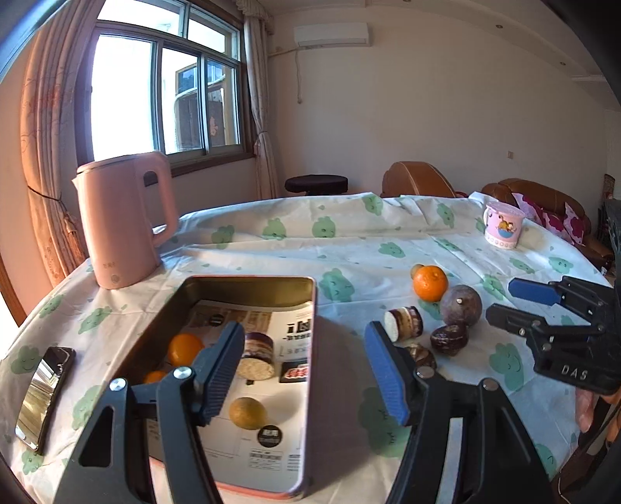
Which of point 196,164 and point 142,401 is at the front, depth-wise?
Point 142,401
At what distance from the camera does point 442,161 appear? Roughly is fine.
2.1 metres
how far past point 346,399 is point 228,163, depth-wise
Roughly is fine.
1.7 metres
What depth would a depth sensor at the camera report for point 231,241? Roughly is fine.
0.4 metres
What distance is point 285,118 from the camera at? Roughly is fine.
2.3 metres
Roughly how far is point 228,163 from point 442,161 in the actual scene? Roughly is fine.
2.2 metres
